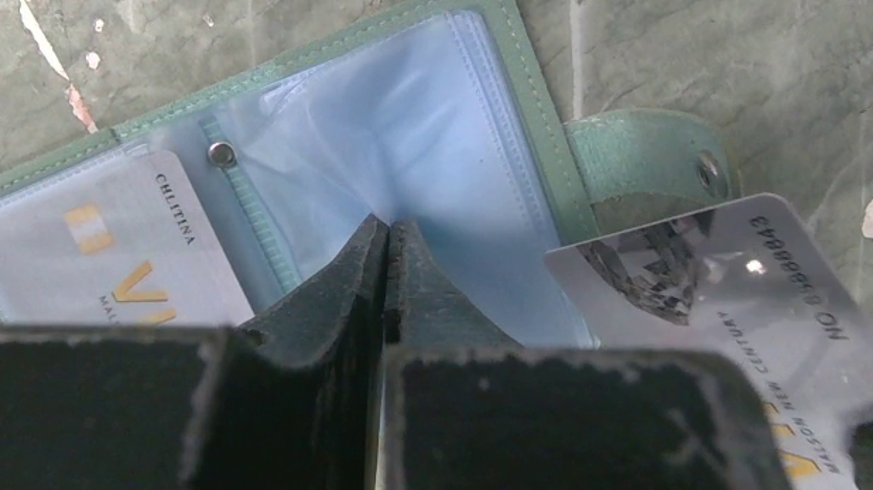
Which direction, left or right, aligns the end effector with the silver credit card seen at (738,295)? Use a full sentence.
The lateral correction needed for the silver credit card seen at (738,295) is to the right.

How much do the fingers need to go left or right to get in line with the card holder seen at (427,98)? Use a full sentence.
The horizontal offset in the image from the tool tip to the card holder seen at (427,98) is 0.8 cm right.

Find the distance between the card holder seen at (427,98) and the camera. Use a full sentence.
From where the picture was taken, the card holder seen at (427,98) is about 14.9 cm away.

